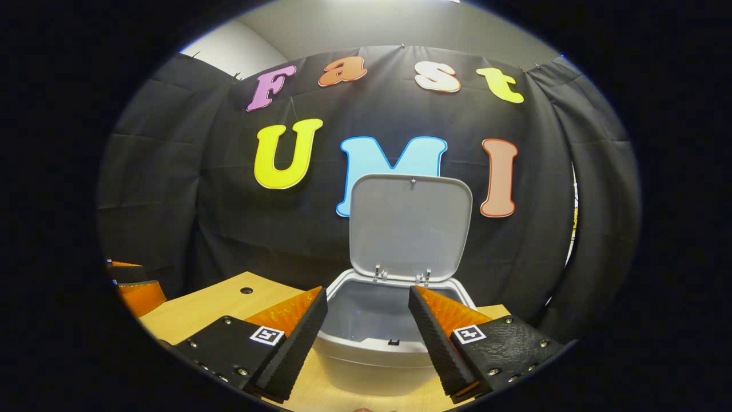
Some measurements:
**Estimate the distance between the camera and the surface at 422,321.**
Roughly 3.9 in

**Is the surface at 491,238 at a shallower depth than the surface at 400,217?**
No

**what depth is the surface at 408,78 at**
Roughly 20.4 in

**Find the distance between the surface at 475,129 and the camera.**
Roughly 19.3 in

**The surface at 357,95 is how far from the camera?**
Roughly 21.7 in

